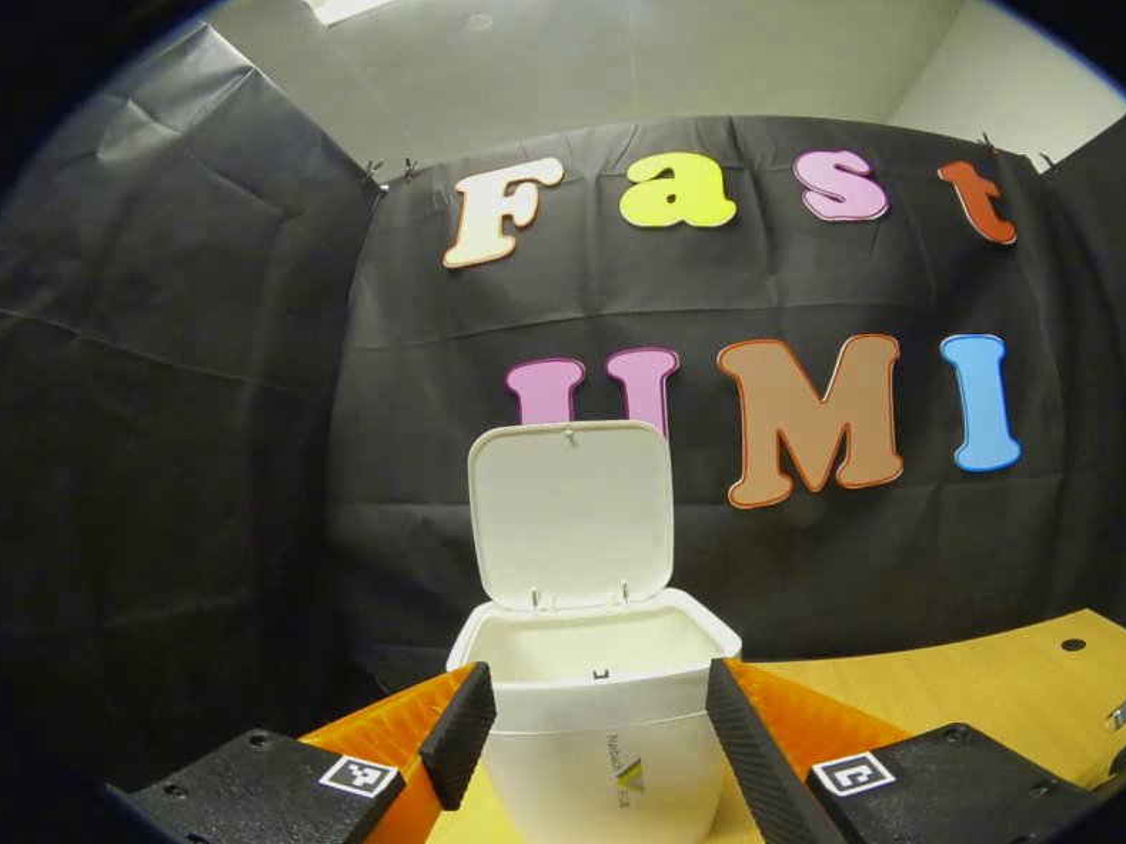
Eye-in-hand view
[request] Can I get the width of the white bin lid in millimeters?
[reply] Around 188 mm.
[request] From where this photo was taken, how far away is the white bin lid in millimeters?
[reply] Around 410 mm.
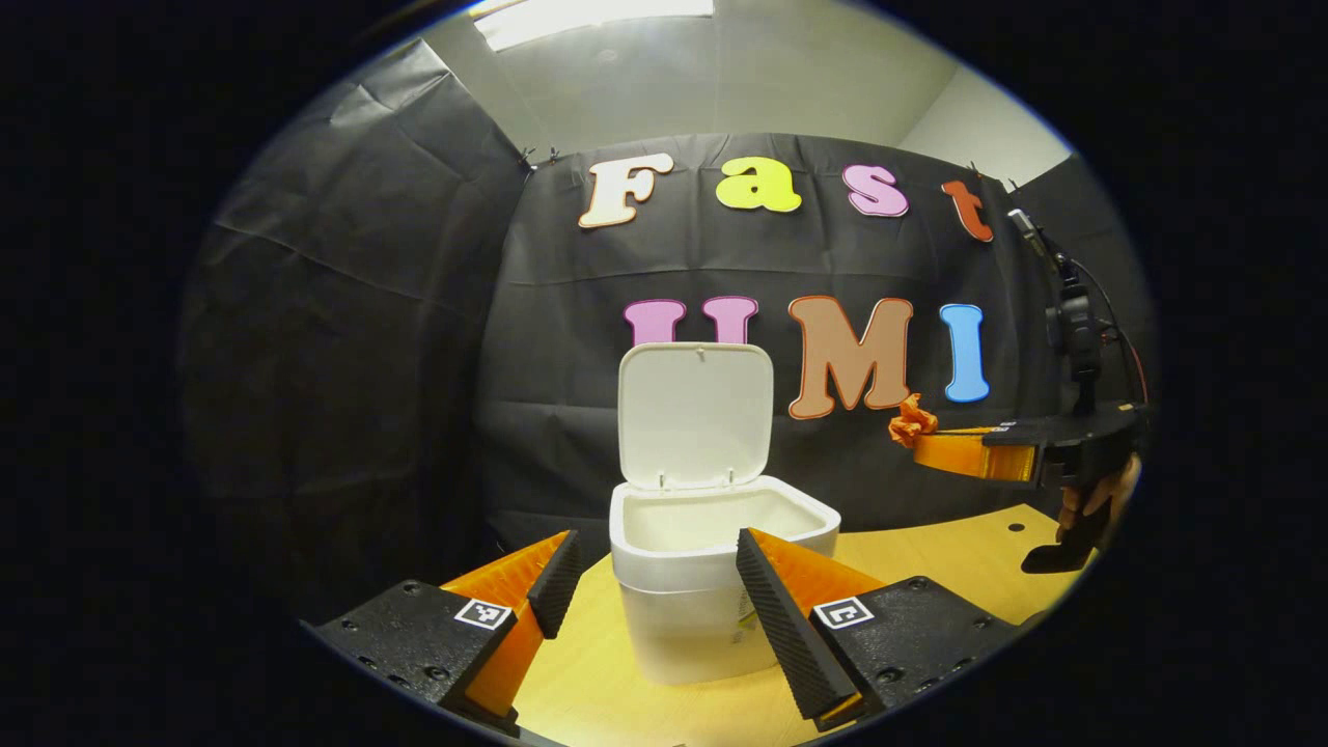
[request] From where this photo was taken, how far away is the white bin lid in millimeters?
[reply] Around 379 mm.
